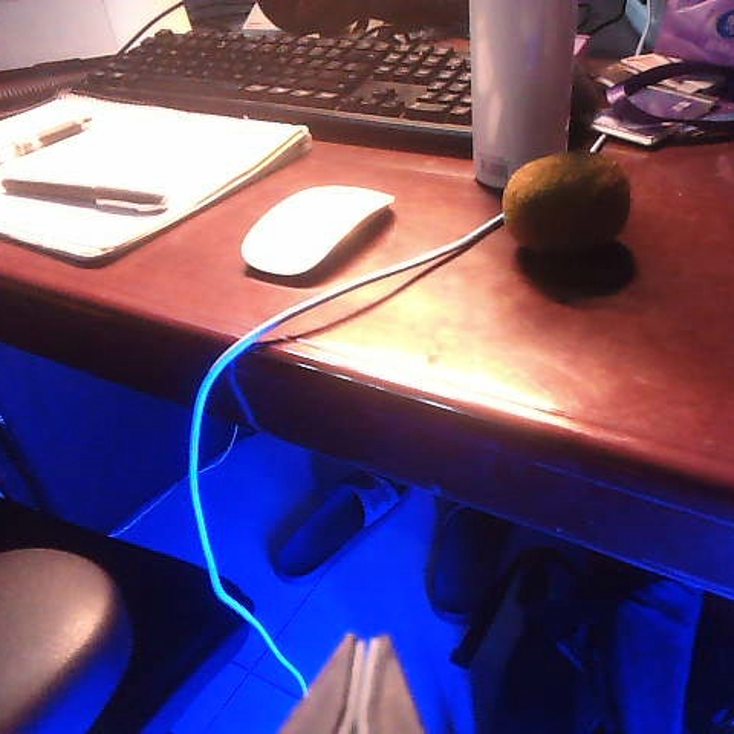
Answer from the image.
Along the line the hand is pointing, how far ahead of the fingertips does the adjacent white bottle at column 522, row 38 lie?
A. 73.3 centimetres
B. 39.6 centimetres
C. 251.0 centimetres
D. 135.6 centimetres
B.
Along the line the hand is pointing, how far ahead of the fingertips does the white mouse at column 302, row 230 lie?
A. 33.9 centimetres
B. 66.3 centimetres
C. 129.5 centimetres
A.
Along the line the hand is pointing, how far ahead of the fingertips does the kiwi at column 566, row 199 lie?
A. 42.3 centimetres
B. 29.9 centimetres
B.
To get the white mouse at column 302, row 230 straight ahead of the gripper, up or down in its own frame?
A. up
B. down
B.
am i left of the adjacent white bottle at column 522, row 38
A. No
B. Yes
B.
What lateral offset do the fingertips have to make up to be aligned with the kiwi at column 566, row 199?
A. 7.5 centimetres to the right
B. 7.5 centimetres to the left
A.
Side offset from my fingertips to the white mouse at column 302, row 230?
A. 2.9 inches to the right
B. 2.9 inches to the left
B.
